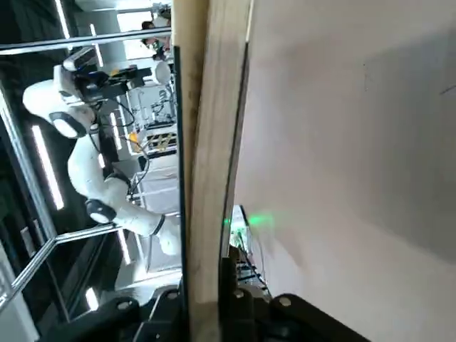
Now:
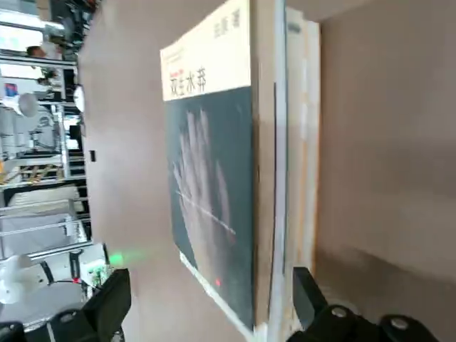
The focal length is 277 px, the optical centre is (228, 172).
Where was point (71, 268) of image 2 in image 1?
hidden
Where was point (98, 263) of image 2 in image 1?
[238, 225]
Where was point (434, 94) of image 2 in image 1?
out of view
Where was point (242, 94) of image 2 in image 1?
out of view
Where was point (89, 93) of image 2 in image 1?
hidden
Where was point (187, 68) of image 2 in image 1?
out of view
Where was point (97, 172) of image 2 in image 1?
hidden
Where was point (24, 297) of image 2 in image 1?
[180, 251]
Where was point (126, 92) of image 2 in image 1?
[290, 26]
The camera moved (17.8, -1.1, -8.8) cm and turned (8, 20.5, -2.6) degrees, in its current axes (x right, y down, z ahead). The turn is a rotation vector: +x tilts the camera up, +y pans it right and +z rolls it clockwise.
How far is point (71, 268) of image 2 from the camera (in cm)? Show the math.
Same point in image 1: hidden, so can't triangulate
Depth by eye ≈ 119.5 cm
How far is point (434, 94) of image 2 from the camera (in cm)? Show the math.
Same point in image 1: out of view, so can't triangulate
Depth by eye ≈ 13.3 cm
